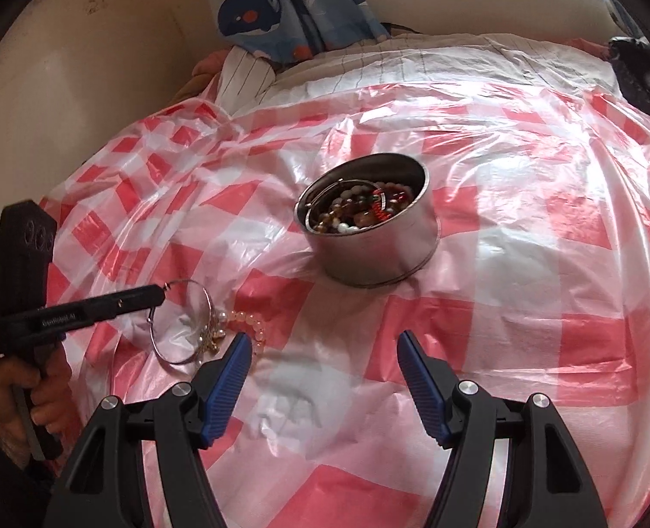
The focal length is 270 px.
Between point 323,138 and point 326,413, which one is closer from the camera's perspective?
point 326,413

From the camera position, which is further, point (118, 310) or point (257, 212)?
point (257, 212)

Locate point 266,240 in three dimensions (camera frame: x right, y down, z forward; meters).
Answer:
(-0.052, -0.021, 0.236)

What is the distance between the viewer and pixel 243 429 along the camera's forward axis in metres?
0.133

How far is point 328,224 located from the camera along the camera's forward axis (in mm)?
204

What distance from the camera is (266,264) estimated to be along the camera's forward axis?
216 mm

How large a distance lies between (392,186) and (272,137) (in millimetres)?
271

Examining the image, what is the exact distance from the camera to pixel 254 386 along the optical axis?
15.3 centimetres

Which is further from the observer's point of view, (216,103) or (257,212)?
(216,103)

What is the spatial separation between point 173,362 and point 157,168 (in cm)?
43.6

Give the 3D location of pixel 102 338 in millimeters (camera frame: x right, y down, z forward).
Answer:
(-264, 86, 223)

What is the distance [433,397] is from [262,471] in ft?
0.347

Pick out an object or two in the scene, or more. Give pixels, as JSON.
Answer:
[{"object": "whale-print pillow", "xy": [279, 15]}, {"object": "round metal tin", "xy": [368, 222]}, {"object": "pale peach bead bracelet", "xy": [249, 321]}]

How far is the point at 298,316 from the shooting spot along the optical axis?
0.176 meters

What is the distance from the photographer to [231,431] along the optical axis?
0.134 m

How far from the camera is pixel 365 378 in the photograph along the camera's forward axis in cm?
13.4

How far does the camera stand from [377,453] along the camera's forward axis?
0.105m

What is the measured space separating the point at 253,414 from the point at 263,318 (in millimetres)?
68
